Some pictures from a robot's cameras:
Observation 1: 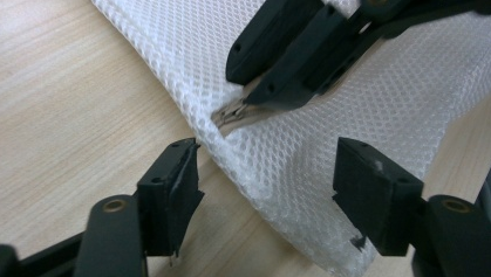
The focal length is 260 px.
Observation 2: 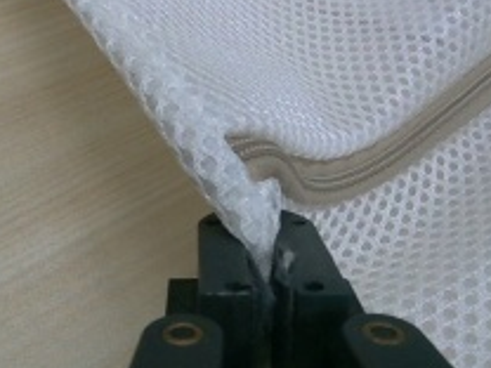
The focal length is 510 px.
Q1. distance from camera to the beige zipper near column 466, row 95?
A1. 17.0 cm.

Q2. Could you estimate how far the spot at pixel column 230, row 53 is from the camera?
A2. 16.0 cm.

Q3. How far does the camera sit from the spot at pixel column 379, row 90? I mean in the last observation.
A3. 15.8 cm.

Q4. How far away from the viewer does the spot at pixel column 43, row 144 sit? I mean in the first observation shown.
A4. 11.2 cm.

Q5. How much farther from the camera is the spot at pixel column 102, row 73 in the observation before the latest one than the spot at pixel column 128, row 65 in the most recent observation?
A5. 2.1 cm.

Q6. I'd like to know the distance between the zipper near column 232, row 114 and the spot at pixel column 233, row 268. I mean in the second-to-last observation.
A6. 6.5 cm.

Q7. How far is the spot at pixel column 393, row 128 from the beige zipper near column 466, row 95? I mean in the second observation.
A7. 3.6 cm.

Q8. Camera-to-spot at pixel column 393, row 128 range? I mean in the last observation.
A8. 15.0 cm.

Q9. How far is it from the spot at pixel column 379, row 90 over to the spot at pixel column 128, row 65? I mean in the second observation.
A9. 8.1 cm.

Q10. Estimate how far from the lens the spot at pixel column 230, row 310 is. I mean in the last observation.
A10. 7.7 cm.

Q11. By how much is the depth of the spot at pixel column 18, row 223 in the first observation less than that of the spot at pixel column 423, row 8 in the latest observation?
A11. 8.0 cm.

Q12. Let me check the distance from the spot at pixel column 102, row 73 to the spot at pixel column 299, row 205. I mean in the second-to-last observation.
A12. 11.8 cm.

